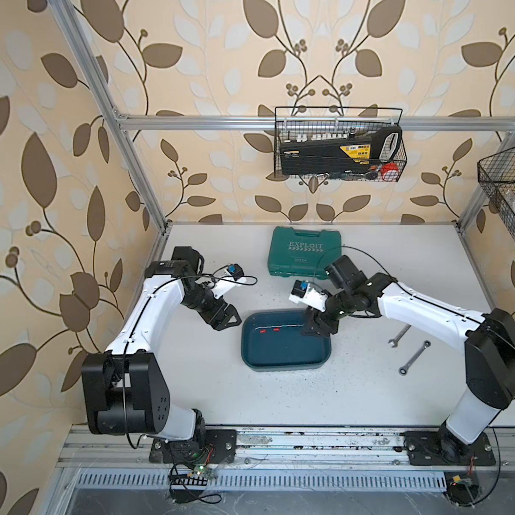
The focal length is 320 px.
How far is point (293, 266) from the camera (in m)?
1.042
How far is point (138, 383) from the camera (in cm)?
42.4
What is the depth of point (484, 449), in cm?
75.0
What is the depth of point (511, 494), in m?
0.696
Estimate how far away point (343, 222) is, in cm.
125.5
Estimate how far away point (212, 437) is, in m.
0.762
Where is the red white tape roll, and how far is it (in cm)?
(390, 171), 87.5 cm
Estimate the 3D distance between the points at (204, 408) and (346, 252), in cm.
67.5
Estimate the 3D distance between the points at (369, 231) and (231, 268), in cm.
64.3
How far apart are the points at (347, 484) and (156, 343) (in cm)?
55.5
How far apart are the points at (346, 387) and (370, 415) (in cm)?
8.7
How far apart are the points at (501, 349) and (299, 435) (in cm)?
51.5
